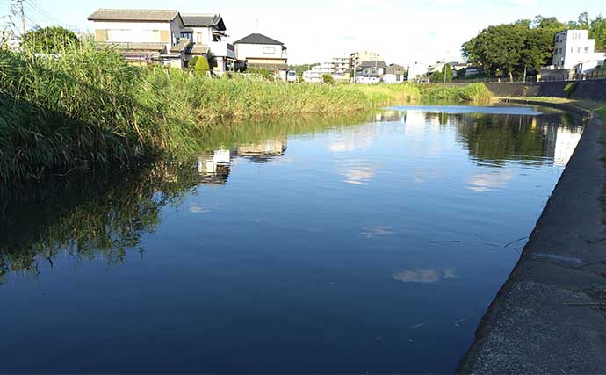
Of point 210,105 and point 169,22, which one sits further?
point 169,22

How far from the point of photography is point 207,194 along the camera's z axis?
8422 millimetres

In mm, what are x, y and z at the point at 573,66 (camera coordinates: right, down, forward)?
(41101, -18385, 70562)

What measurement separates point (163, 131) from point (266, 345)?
8658mm

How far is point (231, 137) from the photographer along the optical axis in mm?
16578

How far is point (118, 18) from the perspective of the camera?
146ft

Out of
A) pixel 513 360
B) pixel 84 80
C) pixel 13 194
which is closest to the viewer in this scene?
pixel 513 360

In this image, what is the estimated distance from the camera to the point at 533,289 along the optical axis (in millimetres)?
3850

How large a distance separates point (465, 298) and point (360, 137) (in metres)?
13.8

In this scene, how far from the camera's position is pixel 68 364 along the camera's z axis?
3322 millimetres

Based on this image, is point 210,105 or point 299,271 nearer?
point 299,271

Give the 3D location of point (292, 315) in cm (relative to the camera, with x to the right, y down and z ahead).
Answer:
(-9, 111, 404)

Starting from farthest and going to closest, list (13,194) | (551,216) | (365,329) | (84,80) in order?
(84,80)
(13,194)
(551,216)
(365,329)

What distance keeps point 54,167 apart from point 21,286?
16.5 feet

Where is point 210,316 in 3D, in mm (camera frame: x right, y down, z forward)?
(-798, 1112, 4008)

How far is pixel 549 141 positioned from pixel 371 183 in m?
11.1

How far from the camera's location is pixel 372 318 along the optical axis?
399 cm

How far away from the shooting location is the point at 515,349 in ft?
9.87

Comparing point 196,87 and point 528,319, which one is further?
point 196,87

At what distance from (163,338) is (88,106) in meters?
7.02

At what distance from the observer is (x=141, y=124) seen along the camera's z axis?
34.4ft

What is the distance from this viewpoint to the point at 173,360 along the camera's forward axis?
11.1 feet

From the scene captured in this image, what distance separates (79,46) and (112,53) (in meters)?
0.69
